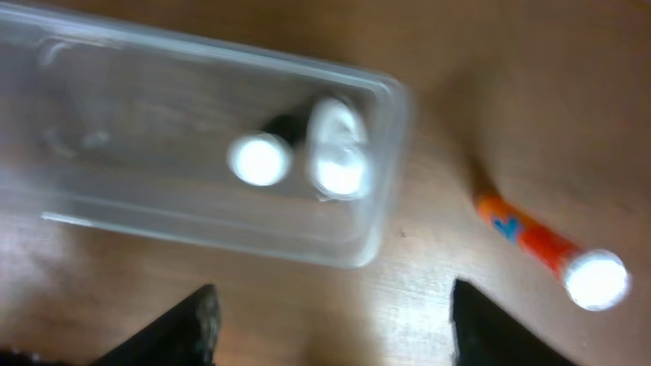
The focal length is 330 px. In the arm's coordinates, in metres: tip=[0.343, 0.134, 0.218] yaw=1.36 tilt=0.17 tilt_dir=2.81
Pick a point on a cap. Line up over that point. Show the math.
Cap: pixel (595, 278)
Spot straight below the gripper: (319, 186)
Gap right in the image ≈ 0.168 m
Gap up in the image ≈ -0.049 m
Image right, in the arm's axes = (cos(yaw), sin(yaw)) = (cos(1.36), sin(1.36)) = (0.209, 0.978)
Image up, in the arm's axes = (-sin(yaw), cos(yaw)) = (-0.978, 0.209)
Move = gap right · image right + gap up · image up = 0.168 · (0.209, 0.978) + (-0.049) · (-0.978, 0.209) = (0.083, 0.154) m
Goal = tip + move = (0.343, 0.134) + (0.083, 0.154) = (0.426, 0.288) m
Distance to move = √(0.083² + 0.154²) = 0.175 m
Lined up before the move (within 0.02 m)? 0.175 ≥ 0.02, so no
